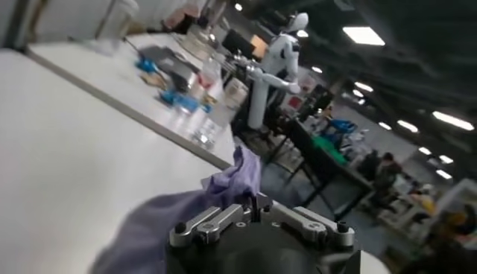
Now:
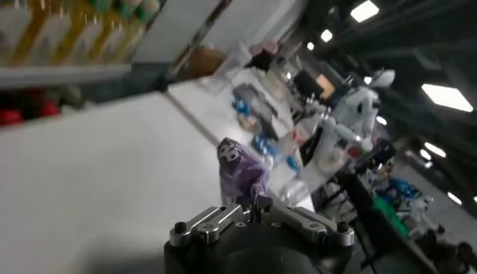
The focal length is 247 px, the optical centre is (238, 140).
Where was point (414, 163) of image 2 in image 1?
[349, 103]
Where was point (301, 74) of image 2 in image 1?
[229, 35]
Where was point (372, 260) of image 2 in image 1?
[319, 190]
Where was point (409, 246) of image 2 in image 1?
[346, 170]
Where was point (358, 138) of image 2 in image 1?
[285, 83]
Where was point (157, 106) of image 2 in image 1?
[10, 64]
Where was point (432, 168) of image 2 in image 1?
[365, 104]
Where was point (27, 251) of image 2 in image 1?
out of view
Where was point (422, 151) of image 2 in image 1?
[354, 91]
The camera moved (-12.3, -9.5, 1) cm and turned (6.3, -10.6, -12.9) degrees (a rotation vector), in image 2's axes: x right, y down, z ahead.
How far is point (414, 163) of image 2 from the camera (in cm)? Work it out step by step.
In image 1: (349, 103)
Lens distortion: small
Without the rotation = (349, 103) rotated by (-6.3, 10.6, 12.9) degrees = (412, 162)
Shift in x = 412 - 414 = -2 px, too small to triangulate
Depth by eye ≈ 695.1 cm
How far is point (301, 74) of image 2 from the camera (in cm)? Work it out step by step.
In image 1: (229, 35)
Lens distortion: small
Without the rotation = (229, 35) rotated by (-6.3, 10.6, 12.9) degrees = (294, 70)
Shift in x = 294 - 301 = -7 px, too small to triangulate
Depth by eye ≈ 450.8 cm
